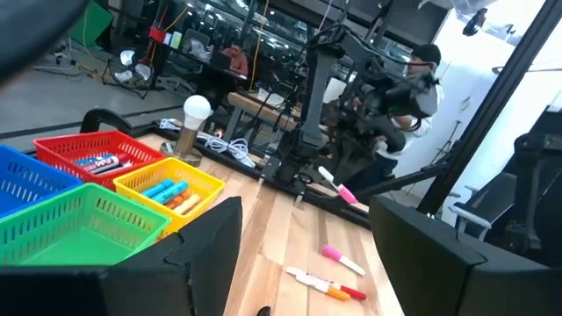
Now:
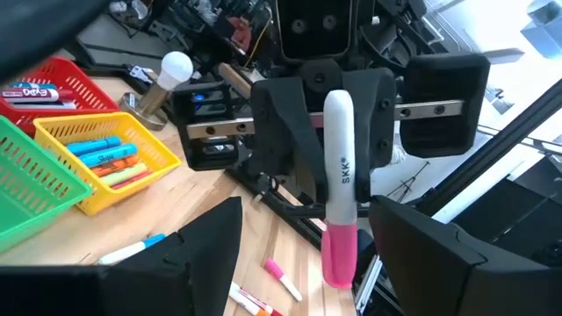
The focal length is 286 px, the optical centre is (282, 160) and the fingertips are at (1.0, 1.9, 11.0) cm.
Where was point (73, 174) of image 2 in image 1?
[153, 211]
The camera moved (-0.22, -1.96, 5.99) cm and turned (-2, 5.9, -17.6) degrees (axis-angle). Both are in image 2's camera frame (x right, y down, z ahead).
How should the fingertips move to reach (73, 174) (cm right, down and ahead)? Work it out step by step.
In image 1: (153, 211)
Lens distortion: small
With the camera's turn undone = (153, 211) rotated by (2, -5.9, 17.6) degrees = (108, 155)
Disparity in x = 108 - 73 = 35 px
Pixels from centre = 108 - 282 = -174 px
Depth = (focal length * move right - pixels from centre * move ahead) / disparity = (286 * (-0.22) - (-174) * 5.99) / 35 = (-62.92 - (-1042.26)) / 35 = 979.34 / 35 = 28.0 cm
Right of the camera ~ -20.9 cm
Down from the camera ~ 1.3 cm
Offset = (right, down, depth) - fingertips = (-20.9, 1.3, 28.0) - (1.0, 1.9, 11.0) = (-21.9, -0.6, 17.0) cm
Between the fingers? no
